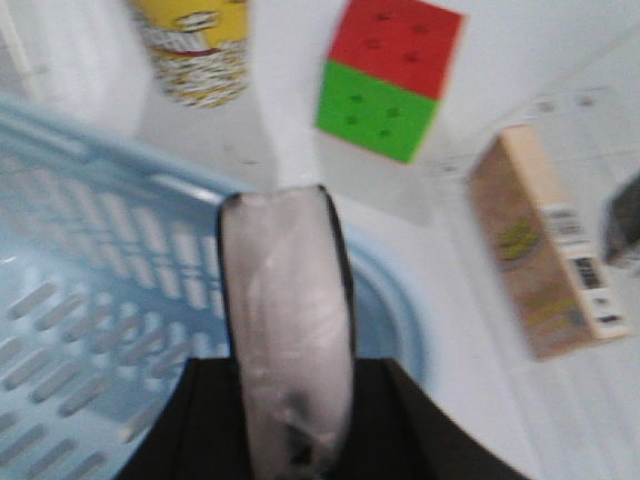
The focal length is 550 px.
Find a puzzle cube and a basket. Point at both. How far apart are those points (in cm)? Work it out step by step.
Puzzle cube: at (387, 67), depth ≈ 39.8 cm
Basket: at (76, 297), depth ≈ 40.6 cm
Offset across the image ≈ 28.3 cm
Depth offset = 40.6 - 39.8 = 0.8 cm
Straight-line distance = √(offset across the image² + depth offset²) = √(28.3² + 0.8²) = 28.3 cm
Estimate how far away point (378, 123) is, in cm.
43.7
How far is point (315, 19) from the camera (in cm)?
52.8
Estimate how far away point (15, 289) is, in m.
0.405
